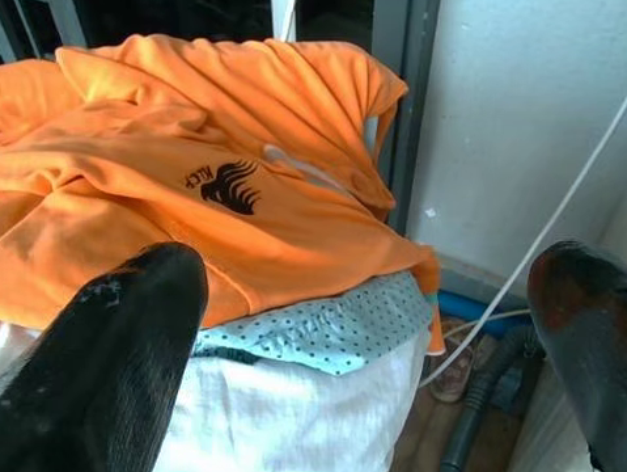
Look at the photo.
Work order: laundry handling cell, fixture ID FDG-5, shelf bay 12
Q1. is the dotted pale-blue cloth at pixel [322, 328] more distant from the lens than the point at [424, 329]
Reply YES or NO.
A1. NO

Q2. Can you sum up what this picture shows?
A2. Two dark gripper fingers are in front of a pile of fabric, with an orange garment bearing a black print on top of a pale dotted cloth and a white one, next to a pale wall.

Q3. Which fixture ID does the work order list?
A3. The work order lists fixture ID FDG-5.

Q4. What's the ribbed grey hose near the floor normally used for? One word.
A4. Drainage

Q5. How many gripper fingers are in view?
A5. Two fingers

